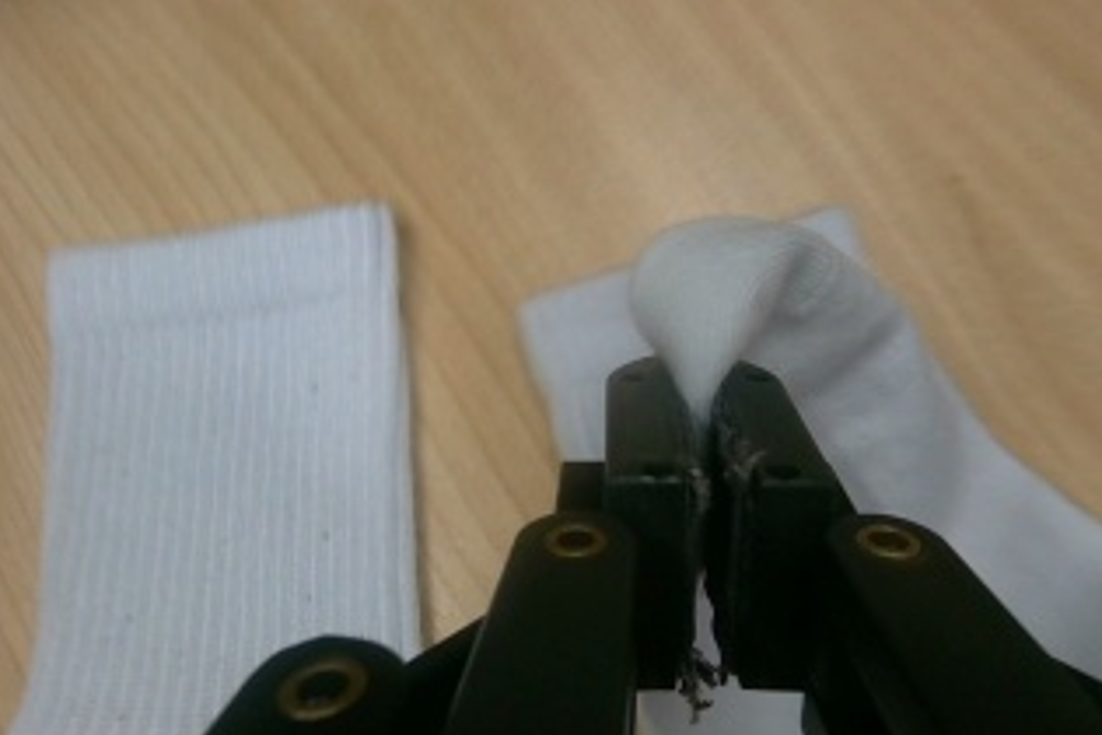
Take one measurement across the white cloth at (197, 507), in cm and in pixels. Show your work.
True size: about 7.2 cm
Edges: (45, 514), (409, 499)
Apparent size = sqrt((409 - 45)^2 + (514 - 499)^2) = 364 px
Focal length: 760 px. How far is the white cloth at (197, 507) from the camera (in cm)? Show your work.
Depth = focal length * true size / apparent size = 760 * 7.2 / 364 = 15.0 cm
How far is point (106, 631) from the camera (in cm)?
14.0
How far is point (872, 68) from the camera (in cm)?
17.6
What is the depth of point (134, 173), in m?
0.17
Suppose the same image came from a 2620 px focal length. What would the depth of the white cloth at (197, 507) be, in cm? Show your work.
Depth = focal length * true size / apparent size = 2620 * 7.2 / 364 = 51.8 cm
